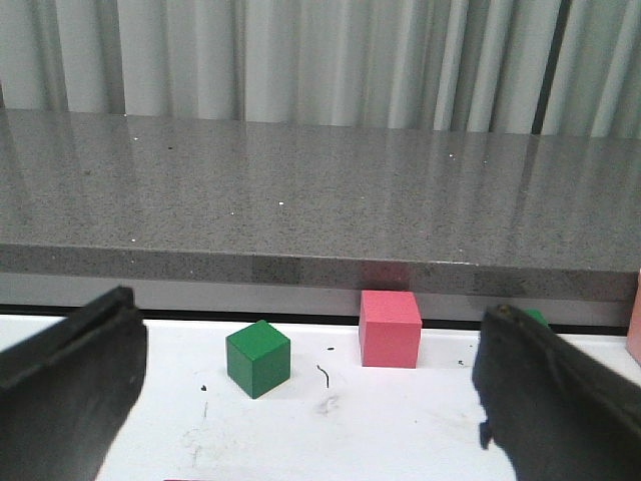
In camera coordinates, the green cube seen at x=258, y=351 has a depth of 47.9 cm.
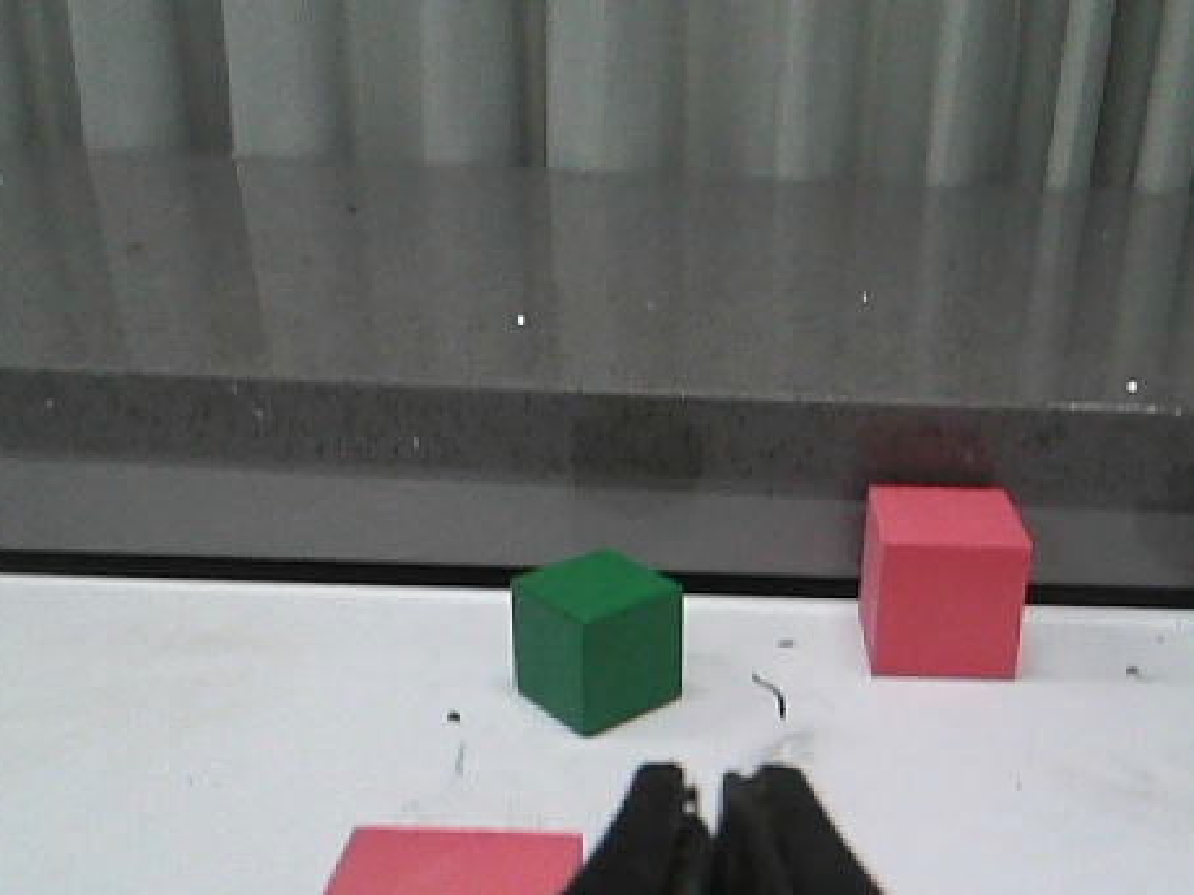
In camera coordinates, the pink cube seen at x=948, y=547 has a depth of 49.7 cm.
